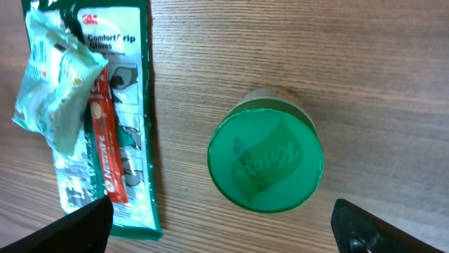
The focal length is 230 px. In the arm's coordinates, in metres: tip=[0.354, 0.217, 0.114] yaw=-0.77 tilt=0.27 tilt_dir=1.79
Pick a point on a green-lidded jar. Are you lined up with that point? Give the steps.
Green-lidded jar: at (265, 158)
Where the gripper would land: (237, 168)
Gap right in the image ~ 0.015 m
Gap up in the image ~ 0.008 m
Image right, in the arm's axes = (cos(yaw), sin(yaw)) = (cos(-0.77), sin(-0.77)) = (0.718, -0.696)
Image up, in the arm's axes = (-sin(yaw), cos(yaw)) = (0.696, 0.718)
Move = gap right * image right + gap up * image up = 0.015 * (0.718, -0.696) + 0.008 * (0.696, 0.718) = (0.016, -0.005) m
New position = tip + move = (0.354, 0.217) + (0.016, -0.005) = (0.370, 0.212) m
Distance to move = sqrt(0.016**2 + (-0.005)**2) = 0.017 m
Lined up (within 0.02 m)? 0.017 < 0.02, so yes
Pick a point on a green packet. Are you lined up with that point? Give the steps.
Green packet: at (106, 22)
Where the gripper would land: (237, 168)
Gap right in the image ~ -0.133 m
Gap up in the image ~ 0.093 m
Image right, in the arm's axes = (cos(yaw), sin(yaw)) = (cos(-0.77), sin(-0.77)) = (0.718, -0.696)
Image up, in the arm's axes = (-sin(yaw), cos(yaw)) = (0.696, 0.718)
Move = gap right * image right + gap up * image up = -0.133 * (0.718, -0.696) + 0.093 * (0.696, 0.718) = (-0.031, 0.159) m
New position = tip + move = (0.354, 0.217) + (-0.031, 0.159) = (0.323, 0.376) m
Distance to move = sqrt((-0.031)**2 + 0.159**2) = 0.162 m
Lined up (within 0.02 m)? 0.162 >= 0.02, so no
